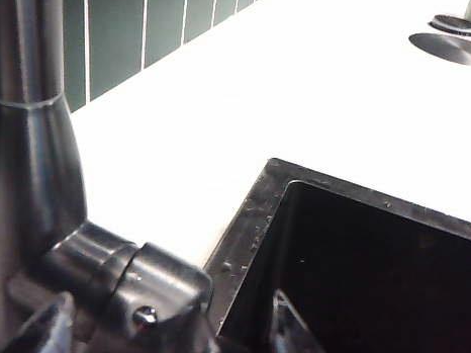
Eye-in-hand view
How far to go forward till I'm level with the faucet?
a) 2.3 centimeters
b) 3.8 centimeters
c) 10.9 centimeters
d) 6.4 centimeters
b) 3.8 centimeters
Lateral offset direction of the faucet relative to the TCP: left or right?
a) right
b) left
b) left
